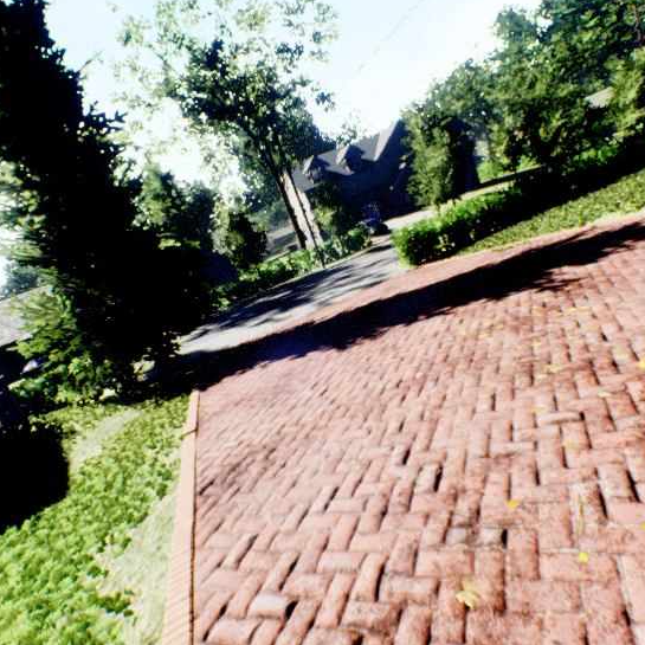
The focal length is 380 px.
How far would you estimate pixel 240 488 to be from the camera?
12.6 feet

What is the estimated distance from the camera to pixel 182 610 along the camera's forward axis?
259 cm

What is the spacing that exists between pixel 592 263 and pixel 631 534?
5.65 metres

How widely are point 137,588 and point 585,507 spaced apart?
3224 millimetres

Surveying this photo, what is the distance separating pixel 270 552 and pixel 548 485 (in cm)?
198

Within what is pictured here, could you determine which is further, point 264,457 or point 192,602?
point 264,457

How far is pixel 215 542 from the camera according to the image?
10.5 ft

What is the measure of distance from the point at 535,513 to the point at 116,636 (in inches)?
113

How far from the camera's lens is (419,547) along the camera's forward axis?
8.00 ft

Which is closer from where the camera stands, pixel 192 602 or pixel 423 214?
pixel 192 602

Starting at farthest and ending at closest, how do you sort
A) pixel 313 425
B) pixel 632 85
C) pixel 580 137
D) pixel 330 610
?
1. pixel 580 137
2. pixel 632 85
3. pixel 313 425
4. pixel 330 610

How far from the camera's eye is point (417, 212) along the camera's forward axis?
43745 mm

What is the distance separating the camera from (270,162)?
33467 millimetres

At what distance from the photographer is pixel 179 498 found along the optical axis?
158 inches

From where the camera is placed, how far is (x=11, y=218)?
10.4m

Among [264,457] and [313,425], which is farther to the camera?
[313,425]

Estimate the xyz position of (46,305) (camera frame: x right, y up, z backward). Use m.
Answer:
(-7.68, 0.48, -10.34)

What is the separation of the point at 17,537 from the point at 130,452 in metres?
1.77

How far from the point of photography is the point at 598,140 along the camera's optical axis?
40.5m

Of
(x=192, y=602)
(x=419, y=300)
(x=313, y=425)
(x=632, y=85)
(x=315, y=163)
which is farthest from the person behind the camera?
(x=315, y=163)

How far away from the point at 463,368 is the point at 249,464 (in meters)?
2.69

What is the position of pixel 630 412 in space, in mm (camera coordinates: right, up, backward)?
(2252, -650, -2863)

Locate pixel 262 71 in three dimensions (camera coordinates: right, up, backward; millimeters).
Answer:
(-4590, 19081, -27788)
